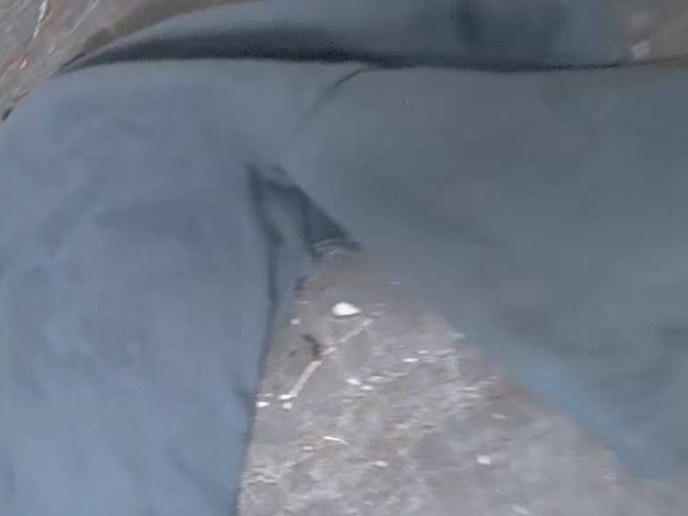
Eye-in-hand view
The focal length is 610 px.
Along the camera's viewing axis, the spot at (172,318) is 0.260 metres out.
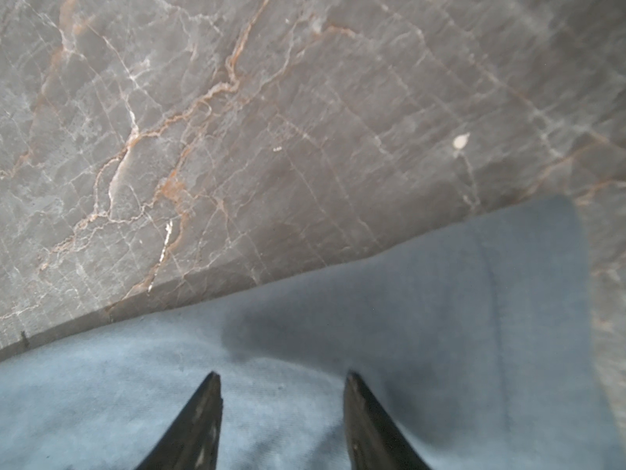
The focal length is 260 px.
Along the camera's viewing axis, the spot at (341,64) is 0.090 metres out.
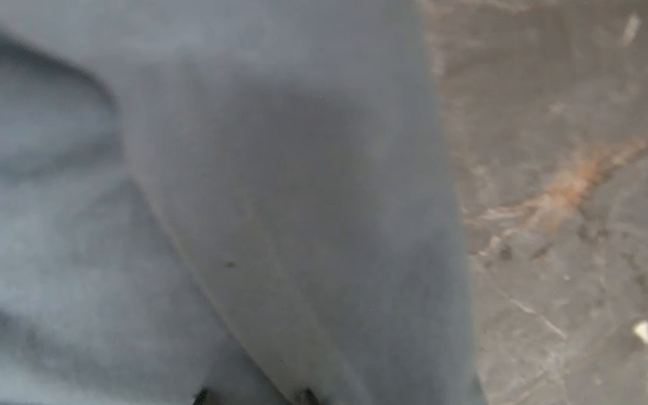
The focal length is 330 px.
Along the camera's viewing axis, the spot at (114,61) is 0.064 metres out.
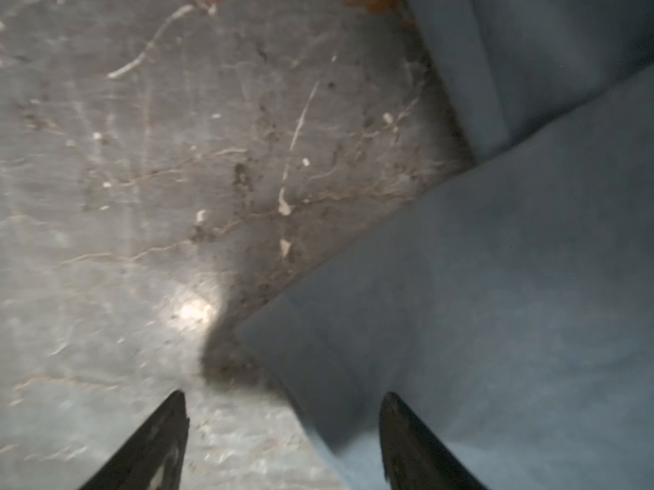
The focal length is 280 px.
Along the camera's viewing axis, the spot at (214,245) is 0.090 metres out.
